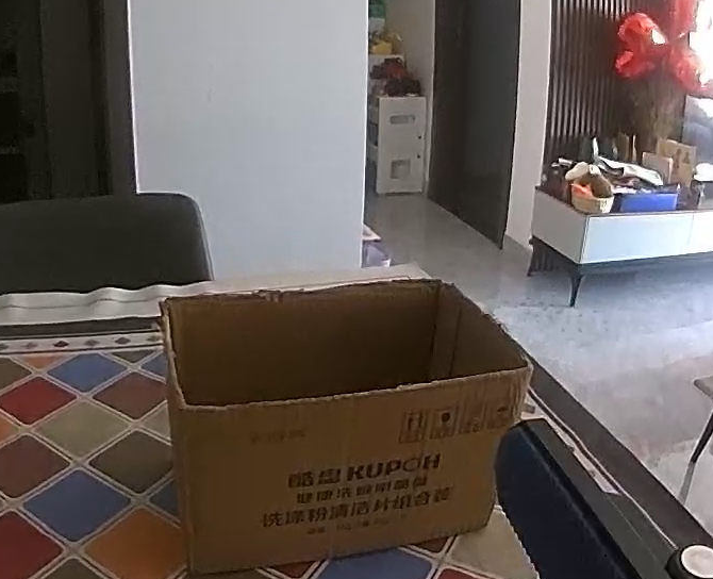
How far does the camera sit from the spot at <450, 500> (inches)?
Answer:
Roughly 17.8 in.
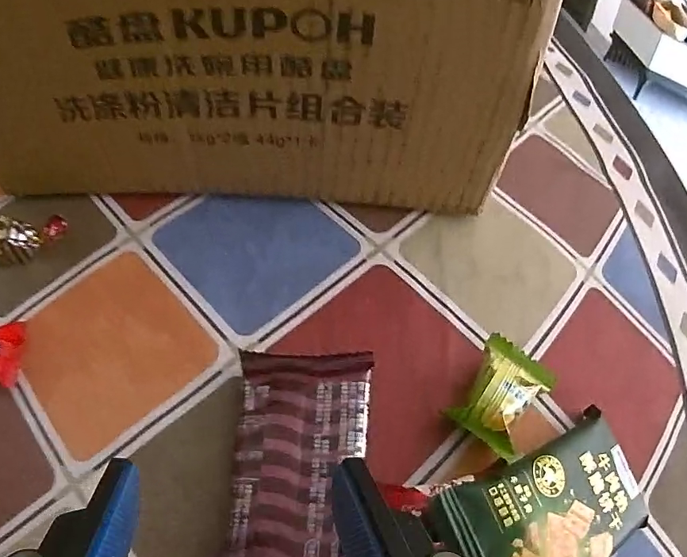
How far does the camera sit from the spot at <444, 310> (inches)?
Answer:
Roughly 7.6 in.
